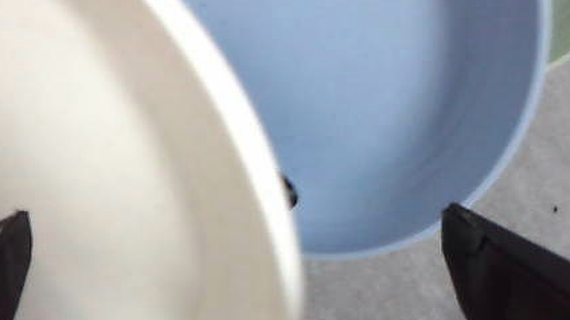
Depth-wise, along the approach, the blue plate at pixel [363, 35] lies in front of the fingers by 13.9 centimetres.
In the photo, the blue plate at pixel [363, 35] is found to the right of the gripper.
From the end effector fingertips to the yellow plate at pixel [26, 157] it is 8.6 centimetres.
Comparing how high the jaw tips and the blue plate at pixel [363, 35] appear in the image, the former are lower.
